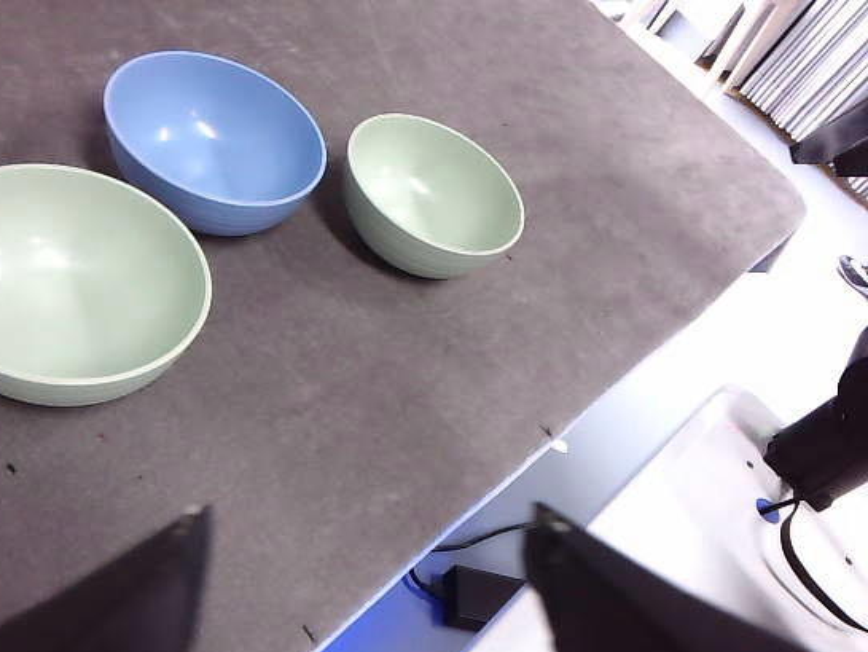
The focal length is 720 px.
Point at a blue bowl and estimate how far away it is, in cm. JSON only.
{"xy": [214, 141], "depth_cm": 50.8}
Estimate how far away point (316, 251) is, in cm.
50.4
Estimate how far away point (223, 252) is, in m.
0.470
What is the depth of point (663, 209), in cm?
73.0
